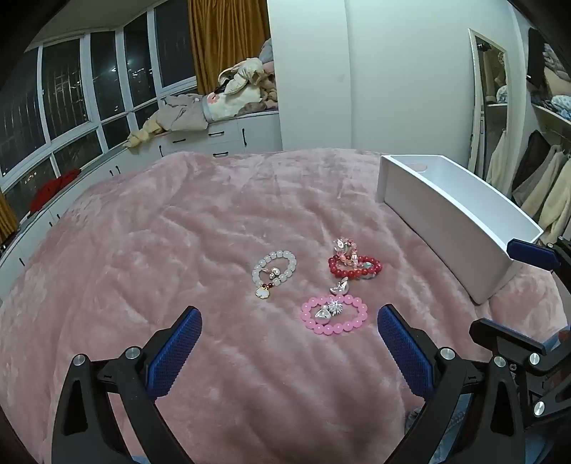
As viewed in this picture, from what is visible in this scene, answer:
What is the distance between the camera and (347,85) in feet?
2.775

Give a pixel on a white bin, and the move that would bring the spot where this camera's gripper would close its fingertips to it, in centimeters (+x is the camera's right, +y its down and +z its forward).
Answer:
[453,217], offset (22.2, -7.3, 9.8)

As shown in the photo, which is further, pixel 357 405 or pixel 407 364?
pixel 357 405

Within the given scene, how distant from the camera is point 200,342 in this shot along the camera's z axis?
22.9 centimetres

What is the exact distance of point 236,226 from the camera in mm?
384

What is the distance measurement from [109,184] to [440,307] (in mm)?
1108

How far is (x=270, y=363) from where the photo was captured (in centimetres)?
20.9

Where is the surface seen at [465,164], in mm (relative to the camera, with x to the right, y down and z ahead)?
(1217, -559, 1050)

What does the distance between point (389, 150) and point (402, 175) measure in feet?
3.442

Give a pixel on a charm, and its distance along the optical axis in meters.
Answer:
[274,270], 0.309 meters

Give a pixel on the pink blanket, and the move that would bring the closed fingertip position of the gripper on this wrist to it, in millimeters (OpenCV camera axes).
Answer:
(160, 250), offset (-218, -28, 203)

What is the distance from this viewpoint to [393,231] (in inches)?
13.41

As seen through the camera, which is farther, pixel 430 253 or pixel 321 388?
pixel 430 253

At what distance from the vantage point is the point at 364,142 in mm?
1148

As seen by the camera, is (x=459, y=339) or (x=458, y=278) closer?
(x=459, y=339)

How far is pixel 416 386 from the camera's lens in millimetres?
60

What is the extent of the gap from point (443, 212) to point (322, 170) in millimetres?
325

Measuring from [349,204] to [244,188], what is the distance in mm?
237

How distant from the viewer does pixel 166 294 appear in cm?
27.8

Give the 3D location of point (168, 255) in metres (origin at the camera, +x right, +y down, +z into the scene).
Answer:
(-0.199, 0.015, 0.329)
